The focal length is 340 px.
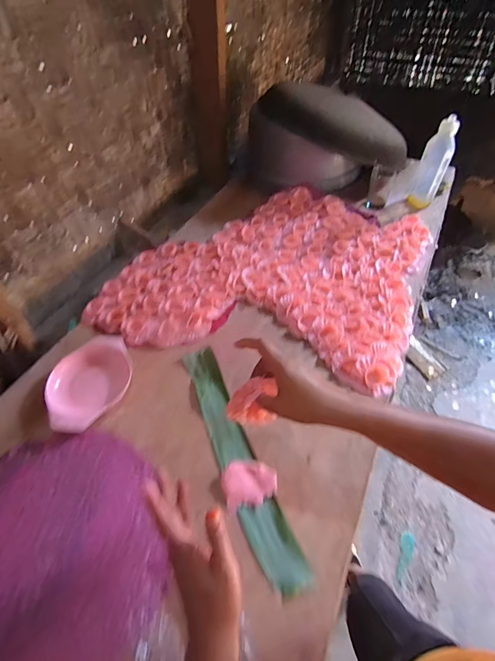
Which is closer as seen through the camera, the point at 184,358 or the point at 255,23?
the point at 184,358

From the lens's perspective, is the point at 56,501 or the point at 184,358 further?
the point at 184,358

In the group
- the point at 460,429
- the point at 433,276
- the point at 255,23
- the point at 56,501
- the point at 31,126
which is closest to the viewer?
the point at 460,429

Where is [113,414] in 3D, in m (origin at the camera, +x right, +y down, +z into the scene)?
(-0.237, 0.148, 0.605)

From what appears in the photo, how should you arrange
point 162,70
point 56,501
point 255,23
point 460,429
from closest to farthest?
1. point 460,429
2. point 56,501
3. point 162,70
4. point 255,23

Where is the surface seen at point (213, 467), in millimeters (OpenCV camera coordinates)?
(-55, 218, 546)

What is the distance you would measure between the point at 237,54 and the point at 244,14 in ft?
0.342

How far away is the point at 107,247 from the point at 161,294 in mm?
327

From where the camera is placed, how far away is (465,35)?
175.7 cm

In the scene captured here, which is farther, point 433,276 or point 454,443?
point 433,276

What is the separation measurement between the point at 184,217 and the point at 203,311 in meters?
0.636

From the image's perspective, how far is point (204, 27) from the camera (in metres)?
0.919

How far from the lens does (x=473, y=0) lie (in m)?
1.659

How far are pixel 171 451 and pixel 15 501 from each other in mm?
236

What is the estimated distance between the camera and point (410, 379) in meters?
1.760

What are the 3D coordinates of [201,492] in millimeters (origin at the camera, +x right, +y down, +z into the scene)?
(-70, 245, 520)

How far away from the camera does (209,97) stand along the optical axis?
3.383ft

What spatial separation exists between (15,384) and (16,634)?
409 mm

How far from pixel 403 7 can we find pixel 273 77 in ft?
3.131

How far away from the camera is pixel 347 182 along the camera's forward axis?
3.480 feet

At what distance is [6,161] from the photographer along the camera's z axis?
67.4 cm

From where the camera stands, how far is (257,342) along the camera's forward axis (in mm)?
435

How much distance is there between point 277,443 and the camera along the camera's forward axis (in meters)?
0.572
